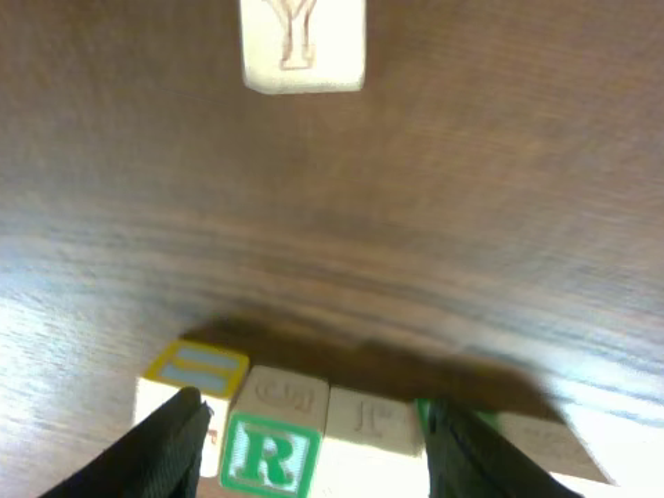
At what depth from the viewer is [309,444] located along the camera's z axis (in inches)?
5.50

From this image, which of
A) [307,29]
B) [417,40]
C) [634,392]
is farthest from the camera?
[634,392]

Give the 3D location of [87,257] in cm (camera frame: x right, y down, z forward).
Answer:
(-9.0, 0.3, 16.1)

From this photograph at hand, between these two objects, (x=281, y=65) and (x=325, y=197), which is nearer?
(x=281, y=65)

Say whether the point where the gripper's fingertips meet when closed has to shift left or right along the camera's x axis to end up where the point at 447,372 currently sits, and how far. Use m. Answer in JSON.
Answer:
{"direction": "right", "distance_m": 0.046}

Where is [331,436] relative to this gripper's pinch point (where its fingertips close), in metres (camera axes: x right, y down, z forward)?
(0.004, 0.024, 0.046)

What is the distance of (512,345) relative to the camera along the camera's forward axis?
0.16 m

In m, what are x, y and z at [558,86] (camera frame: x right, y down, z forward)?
(0.068, -0.049, 0.138)

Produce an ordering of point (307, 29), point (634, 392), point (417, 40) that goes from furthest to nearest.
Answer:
point (634, 392), point (417, 40), point (307, 29)

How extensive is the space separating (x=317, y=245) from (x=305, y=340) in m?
0.04

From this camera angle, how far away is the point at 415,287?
0.16 meters

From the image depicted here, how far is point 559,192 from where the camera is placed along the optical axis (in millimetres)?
146

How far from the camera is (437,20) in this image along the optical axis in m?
0.14

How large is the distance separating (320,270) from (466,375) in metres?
0.07

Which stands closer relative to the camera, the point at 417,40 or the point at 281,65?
the point at 281,65

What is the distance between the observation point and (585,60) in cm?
13.6

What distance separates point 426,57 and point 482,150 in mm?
34

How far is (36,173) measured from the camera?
0.15 meters

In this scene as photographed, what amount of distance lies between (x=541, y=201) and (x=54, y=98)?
0.544ft

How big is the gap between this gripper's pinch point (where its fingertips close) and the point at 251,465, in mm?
63

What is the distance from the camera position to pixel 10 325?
170 mm

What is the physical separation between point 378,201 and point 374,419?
0.240ft

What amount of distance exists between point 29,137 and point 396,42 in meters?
0.13

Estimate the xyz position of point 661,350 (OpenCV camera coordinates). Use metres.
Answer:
(0.112, 0.035, 0.156)

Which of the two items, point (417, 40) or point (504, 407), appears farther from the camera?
point (504, 407)

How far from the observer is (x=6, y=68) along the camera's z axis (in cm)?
14.6

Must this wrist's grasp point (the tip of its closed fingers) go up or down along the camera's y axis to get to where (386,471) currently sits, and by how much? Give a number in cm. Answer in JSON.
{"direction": "down", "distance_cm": 3.5}
